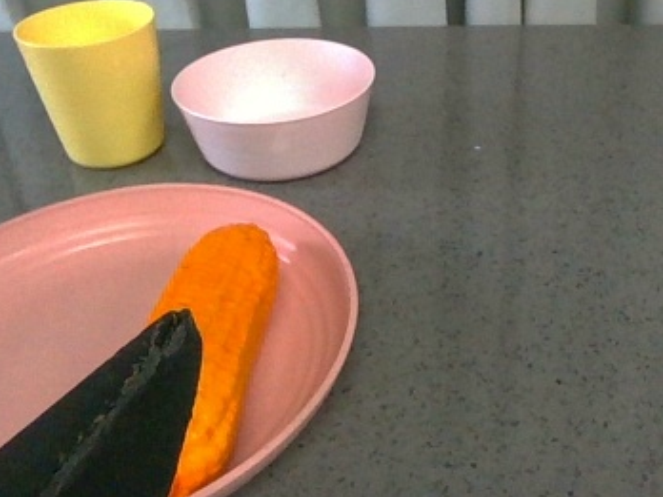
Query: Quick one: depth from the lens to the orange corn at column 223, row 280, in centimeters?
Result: 30.4
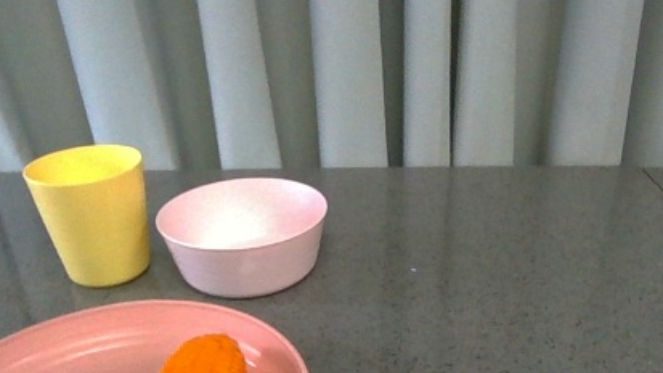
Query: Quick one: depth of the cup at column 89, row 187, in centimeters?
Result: 40.4
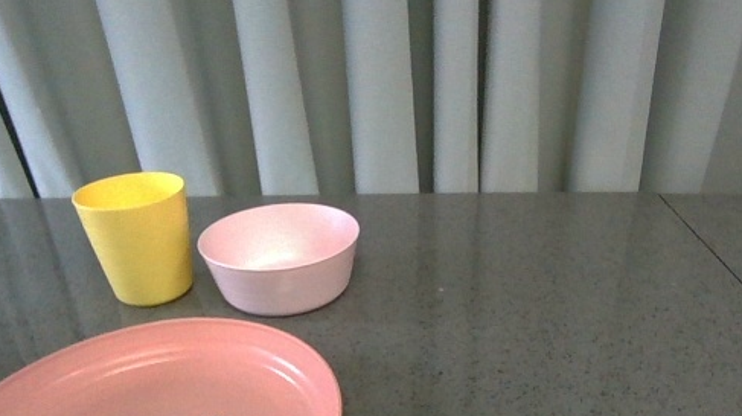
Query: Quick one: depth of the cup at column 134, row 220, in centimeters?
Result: 41.1
